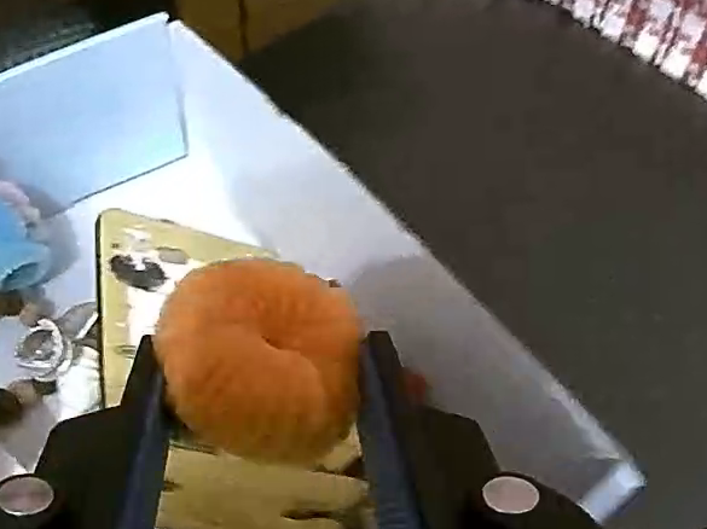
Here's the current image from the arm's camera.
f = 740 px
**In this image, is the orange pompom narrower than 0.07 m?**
yes

